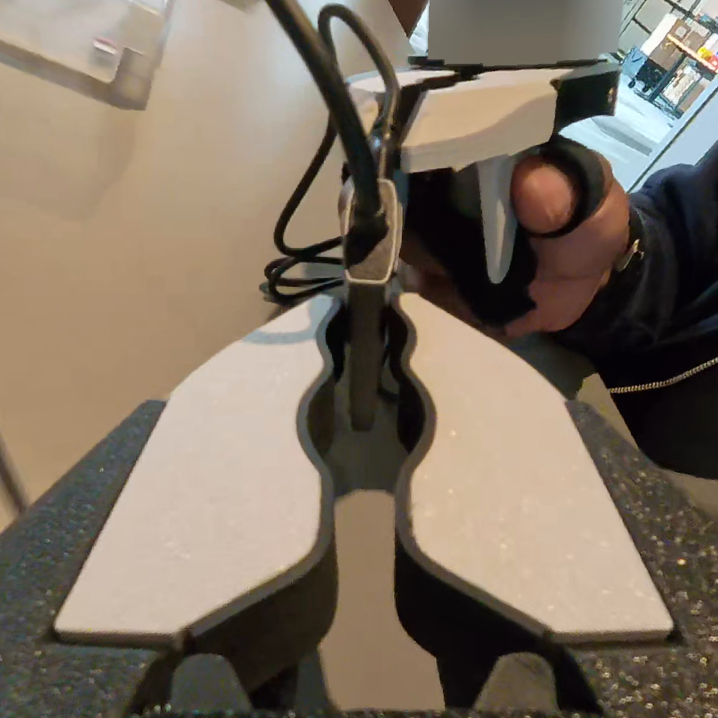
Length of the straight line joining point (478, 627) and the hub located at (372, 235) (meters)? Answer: 0.073
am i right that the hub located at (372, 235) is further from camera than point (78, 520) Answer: yep
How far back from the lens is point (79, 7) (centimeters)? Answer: 31.7
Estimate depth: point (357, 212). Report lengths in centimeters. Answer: 11.4
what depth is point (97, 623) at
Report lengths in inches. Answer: 2.5
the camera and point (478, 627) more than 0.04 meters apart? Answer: yep
